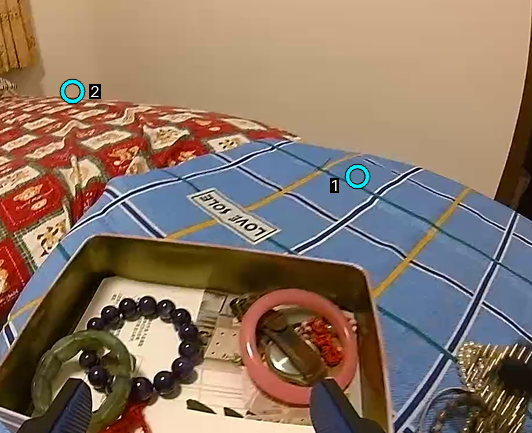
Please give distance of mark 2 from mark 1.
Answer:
232.3 cm
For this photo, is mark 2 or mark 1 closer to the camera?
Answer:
Mark 1
